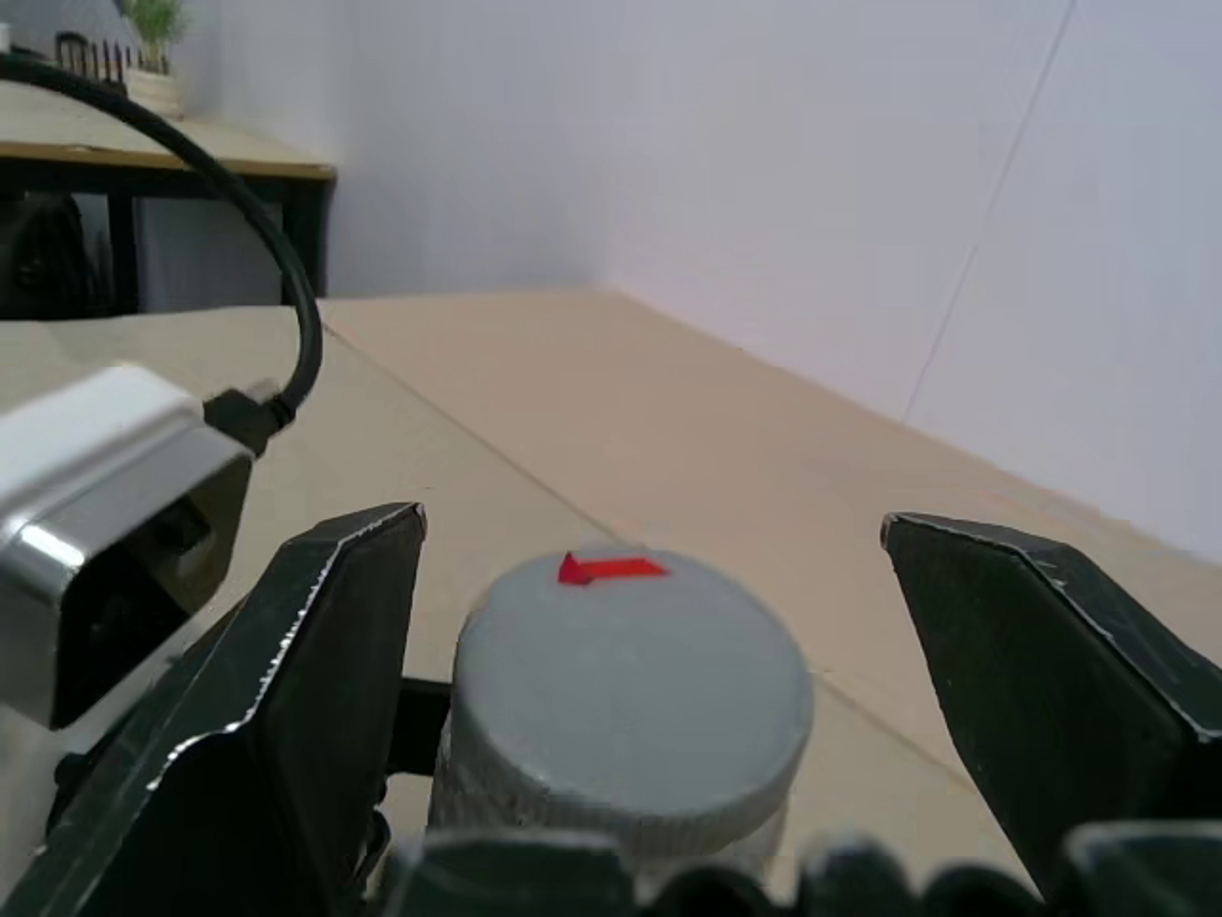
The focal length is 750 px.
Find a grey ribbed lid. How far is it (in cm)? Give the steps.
Position in the image: (631, 707)
Edge pixels: (459, 649), (805, 745)
Size in pixels = sqrt((805 - 459)^2 + (745 - 649)^2) = 359 px
Real size ≈ 4.4 cm
Depth = focal length * real size / size in pixels = 750 * 4.4 / 359 = 9.2 cm
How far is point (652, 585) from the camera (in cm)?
10.6
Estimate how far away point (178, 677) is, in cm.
6.1
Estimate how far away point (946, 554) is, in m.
0.088
